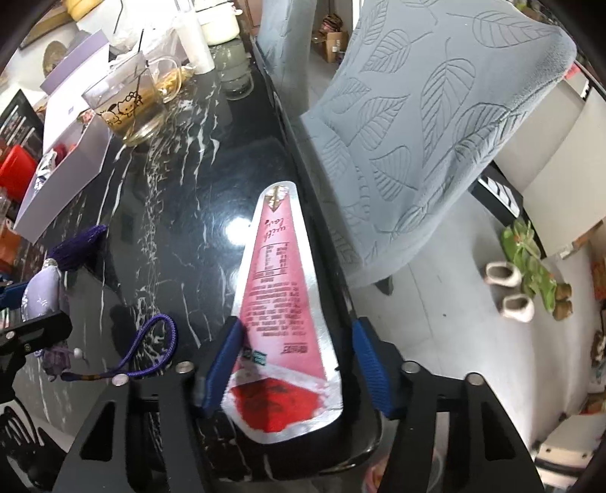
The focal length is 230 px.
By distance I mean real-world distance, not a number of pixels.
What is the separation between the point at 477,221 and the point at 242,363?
49.02 inches

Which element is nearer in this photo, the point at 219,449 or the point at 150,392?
the point at 150,392

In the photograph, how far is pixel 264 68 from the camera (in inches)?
10.27

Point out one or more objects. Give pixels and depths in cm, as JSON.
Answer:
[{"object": "black marble table", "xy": [181, 212], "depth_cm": 16.4}, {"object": "pink pouch", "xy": [280, 311], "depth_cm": 12.4}]

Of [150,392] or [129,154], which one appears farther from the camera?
[129,154]

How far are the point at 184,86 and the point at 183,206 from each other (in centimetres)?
27.8

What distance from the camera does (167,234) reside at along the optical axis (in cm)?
15.8

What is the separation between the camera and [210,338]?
0.415 ft

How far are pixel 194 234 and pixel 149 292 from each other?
2.15 inches

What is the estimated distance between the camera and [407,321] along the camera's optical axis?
795 millimetres

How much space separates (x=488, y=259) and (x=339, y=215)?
2.988ft

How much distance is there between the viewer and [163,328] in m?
0.131

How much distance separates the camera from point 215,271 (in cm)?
14.2

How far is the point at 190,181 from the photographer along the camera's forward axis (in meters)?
0.176

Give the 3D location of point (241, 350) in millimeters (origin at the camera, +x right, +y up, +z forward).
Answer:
(-31, -49, 116)

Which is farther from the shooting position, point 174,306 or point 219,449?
point 174,306

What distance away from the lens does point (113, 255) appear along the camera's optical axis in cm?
15.9

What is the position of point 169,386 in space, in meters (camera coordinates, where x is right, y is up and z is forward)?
(-0.044, -0.043, 0.062)
